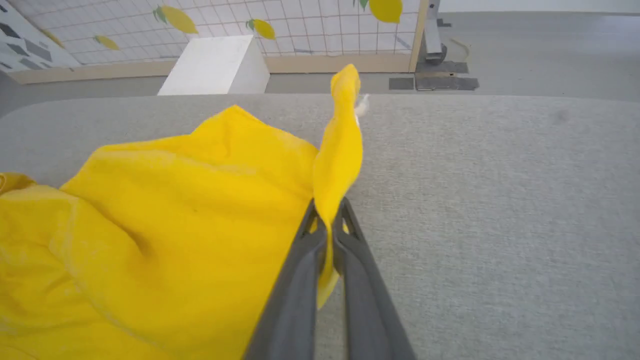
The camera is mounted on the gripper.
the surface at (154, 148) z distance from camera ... 222 millimetres
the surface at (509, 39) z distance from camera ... 743 millimetres
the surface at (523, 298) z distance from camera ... 151 millimetres
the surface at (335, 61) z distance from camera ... 734 millimetres
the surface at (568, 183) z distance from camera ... 183 millimetres
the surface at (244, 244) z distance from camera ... 184 millimetres
